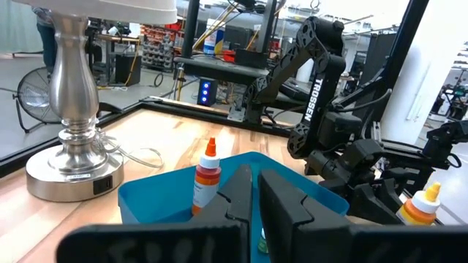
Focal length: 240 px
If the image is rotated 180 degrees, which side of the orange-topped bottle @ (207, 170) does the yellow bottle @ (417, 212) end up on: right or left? left
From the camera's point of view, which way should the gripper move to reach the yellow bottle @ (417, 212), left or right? right
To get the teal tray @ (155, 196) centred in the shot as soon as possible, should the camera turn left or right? left
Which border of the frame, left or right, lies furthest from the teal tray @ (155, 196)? right
